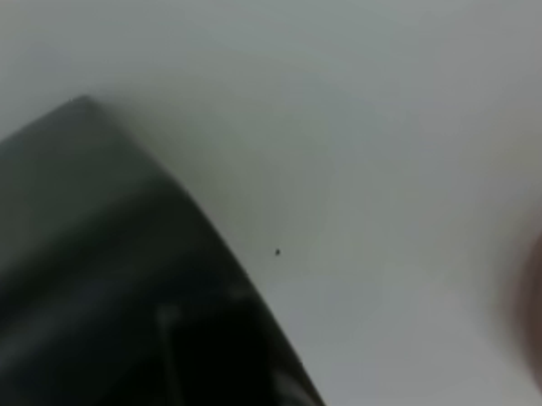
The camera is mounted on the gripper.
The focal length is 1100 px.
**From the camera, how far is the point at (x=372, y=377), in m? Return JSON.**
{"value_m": 0.253}

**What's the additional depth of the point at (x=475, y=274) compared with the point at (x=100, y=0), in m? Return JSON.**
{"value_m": 0.038}

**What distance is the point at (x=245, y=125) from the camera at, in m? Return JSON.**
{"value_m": 0.231}

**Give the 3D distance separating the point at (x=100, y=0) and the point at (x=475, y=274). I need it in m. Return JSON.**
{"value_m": 0.105}

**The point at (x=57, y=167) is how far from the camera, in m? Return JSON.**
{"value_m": 0.178}

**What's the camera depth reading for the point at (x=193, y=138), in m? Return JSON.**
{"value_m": 0.228}

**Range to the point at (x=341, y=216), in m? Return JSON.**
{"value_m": 0.242}

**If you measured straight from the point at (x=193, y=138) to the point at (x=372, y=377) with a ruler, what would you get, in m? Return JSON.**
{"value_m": 0.070}

